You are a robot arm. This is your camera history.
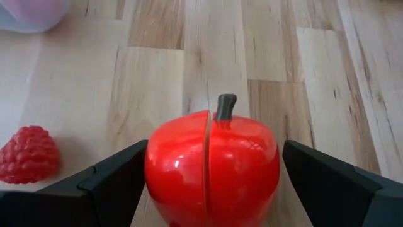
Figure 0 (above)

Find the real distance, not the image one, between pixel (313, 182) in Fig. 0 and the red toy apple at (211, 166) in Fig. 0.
4.5 centimeters
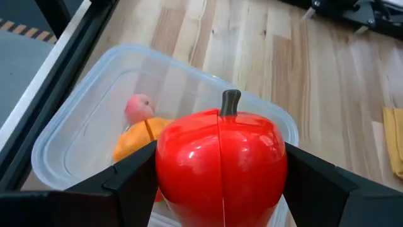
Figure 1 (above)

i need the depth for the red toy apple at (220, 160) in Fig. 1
7.1 centimeters
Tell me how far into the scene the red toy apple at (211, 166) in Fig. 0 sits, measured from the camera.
7.0 centimeters
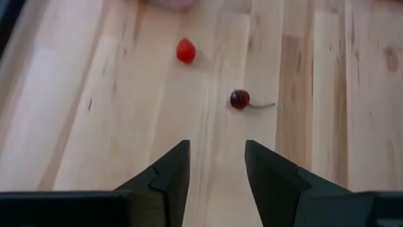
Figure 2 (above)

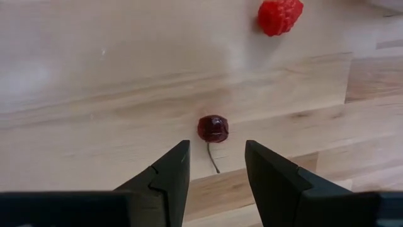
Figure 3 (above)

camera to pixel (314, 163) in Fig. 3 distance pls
19.2 centimeters
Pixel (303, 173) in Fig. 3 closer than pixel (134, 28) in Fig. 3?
Yes
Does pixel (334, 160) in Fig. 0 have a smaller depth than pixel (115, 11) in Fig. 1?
Yes
